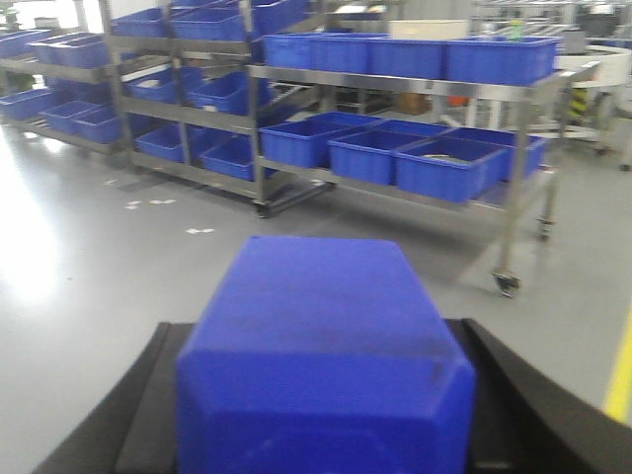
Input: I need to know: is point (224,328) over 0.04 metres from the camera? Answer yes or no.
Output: Yes
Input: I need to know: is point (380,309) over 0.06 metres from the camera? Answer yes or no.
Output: Yes
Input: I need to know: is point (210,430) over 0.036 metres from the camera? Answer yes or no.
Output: Yes
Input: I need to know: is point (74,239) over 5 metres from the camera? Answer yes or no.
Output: No
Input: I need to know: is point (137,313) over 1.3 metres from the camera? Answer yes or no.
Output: Yes
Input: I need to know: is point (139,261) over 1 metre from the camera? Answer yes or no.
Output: Yes
